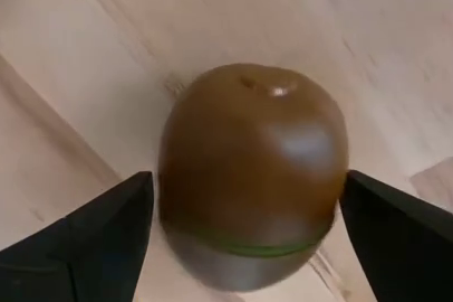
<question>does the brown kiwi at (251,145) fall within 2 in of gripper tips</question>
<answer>Yes</answer>
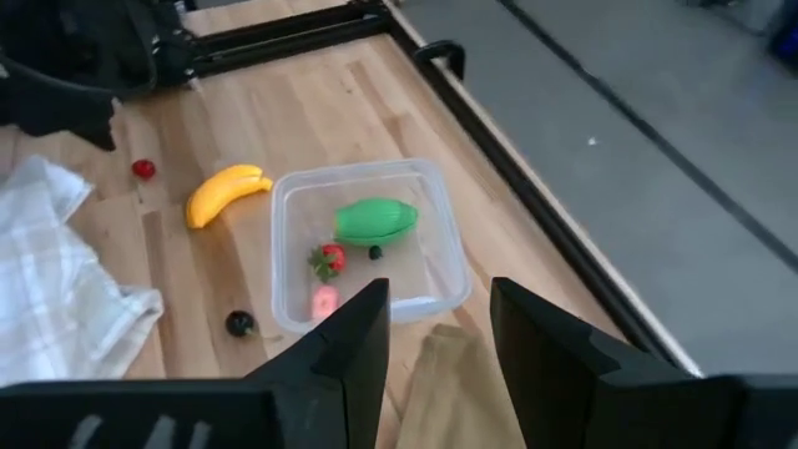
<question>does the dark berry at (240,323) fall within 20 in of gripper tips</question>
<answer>Yes</answer>
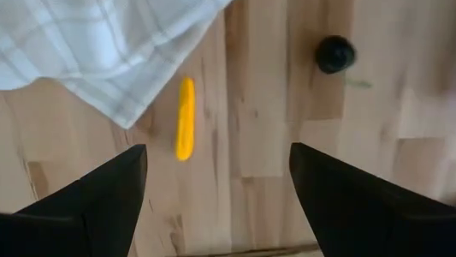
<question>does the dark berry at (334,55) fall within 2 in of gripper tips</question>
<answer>No</answer>
